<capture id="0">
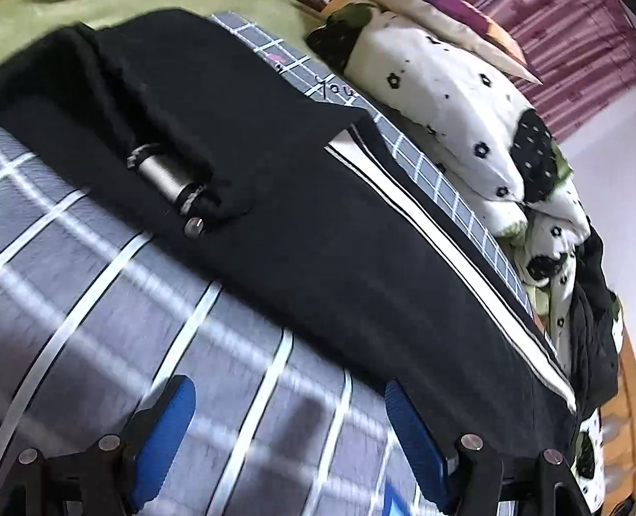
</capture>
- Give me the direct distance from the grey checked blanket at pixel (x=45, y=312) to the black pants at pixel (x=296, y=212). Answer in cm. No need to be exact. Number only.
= 14
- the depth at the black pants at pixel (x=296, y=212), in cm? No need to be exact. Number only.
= 18
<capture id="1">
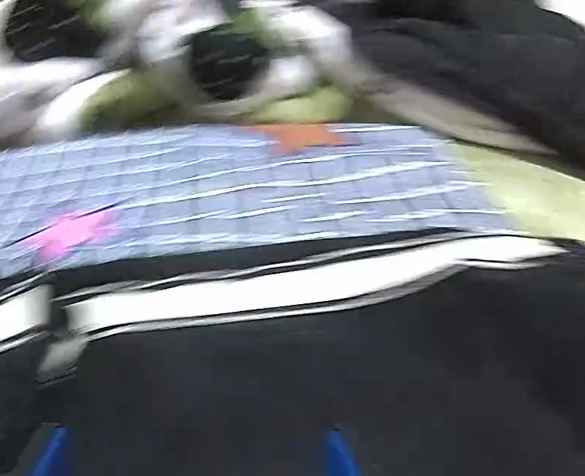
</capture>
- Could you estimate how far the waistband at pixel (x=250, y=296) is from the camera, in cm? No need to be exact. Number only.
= 29
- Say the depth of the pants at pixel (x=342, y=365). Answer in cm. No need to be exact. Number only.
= 24
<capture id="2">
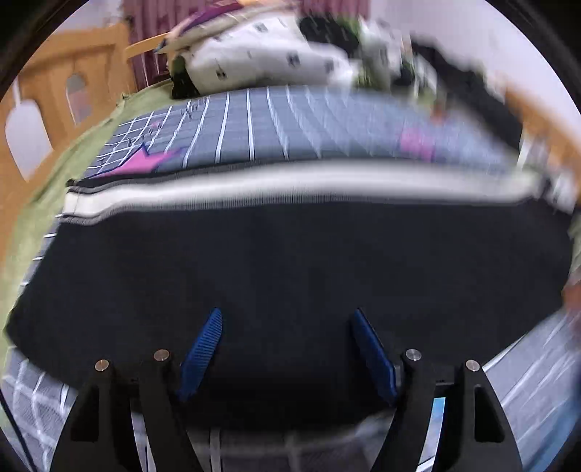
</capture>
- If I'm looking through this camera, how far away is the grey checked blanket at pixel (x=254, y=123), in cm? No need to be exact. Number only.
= 30
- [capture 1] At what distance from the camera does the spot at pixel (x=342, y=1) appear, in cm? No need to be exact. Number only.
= 87
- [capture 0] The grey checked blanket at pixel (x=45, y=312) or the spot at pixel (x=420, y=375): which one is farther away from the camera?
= spot at pixel (x=420, y=375)
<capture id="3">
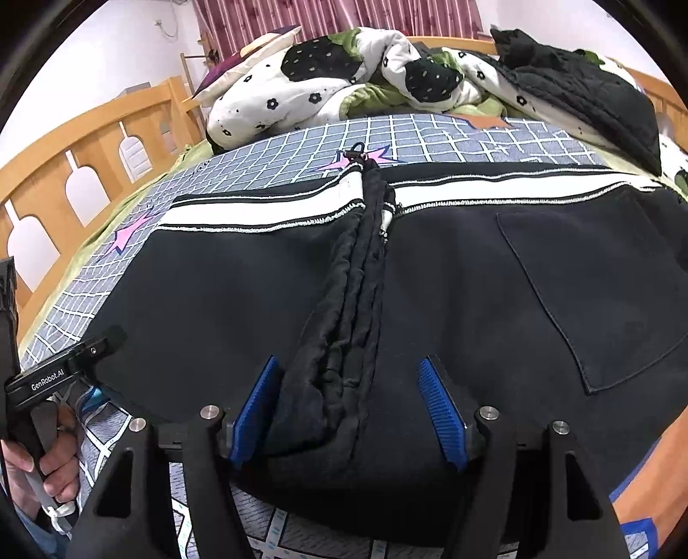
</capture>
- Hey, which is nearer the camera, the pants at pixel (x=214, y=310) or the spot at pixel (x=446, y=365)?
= spot at pixel (x=446, y=365)
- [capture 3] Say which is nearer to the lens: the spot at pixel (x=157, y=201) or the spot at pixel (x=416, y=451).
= spot at pixel (x=416, y=451)
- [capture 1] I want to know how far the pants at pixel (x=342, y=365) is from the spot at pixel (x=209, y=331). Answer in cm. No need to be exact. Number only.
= 8
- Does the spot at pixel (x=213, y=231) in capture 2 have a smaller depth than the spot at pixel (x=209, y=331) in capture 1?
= yes
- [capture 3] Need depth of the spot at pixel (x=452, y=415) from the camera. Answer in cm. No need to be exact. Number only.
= 7
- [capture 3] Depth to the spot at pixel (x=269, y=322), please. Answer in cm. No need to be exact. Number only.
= 15
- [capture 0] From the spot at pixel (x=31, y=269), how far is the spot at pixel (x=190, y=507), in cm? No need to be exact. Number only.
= 11
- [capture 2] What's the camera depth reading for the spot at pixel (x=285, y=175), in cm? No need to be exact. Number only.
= 21
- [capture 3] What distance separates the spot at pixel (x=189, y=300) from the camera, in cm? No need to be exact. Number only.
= 17
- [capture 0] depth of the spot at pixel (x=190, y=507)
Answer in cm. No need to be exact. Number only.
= 8
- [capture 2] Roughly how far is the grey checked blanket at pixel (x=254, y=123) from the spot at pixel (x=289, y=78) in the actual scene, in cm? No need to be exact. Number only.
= 24
